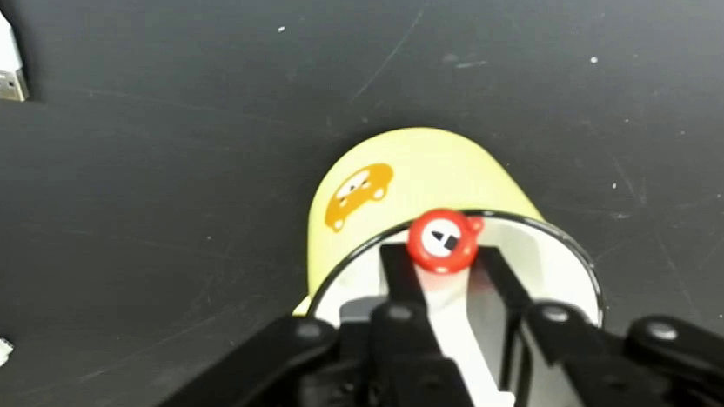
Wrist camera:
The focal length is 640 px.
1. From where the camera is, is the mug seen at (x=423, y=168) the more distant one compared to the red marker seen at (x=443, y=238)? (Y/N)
Y.
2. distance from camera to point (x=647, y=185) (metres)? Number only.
0.286
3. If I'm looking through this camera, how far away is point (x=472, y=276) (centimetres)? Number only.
16.9
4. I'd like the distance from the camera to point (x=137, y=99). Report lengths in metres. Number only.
0.241
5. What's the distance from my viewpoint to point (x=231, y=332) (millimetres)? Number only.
303
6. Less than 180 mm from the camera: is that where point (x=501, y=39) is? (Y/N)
N.
